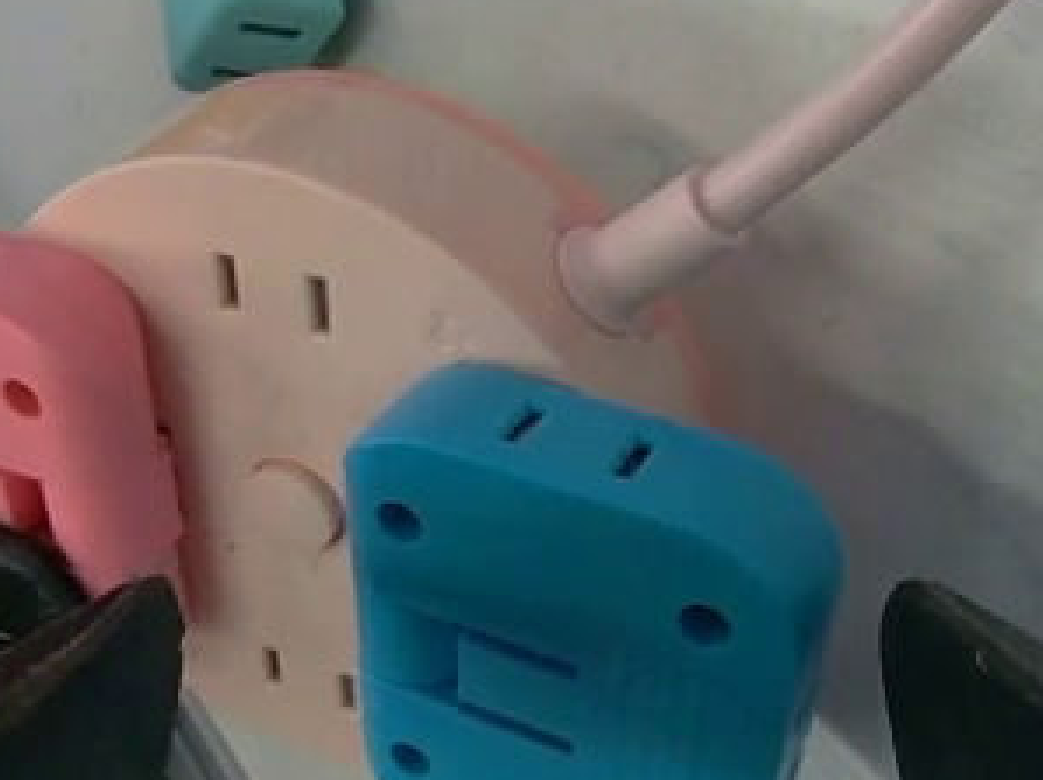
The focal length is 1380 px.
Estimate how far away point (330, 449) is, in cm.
17.2
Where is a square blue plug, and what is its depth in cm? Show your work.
Position in the image: (593, 641)
Endpoints: (354, 571), (809, 714)
Span in pixels = √((809 − 354)² + (714 − 571)²) = 477 px
Physical span ≈ 5.2 cm
Depth = focal length × physical span / span in pixels = 1380 × 5.2 / 477 = 15.0 cm
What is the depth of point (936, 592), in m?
0.14
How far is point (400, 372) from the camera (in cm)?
16.1
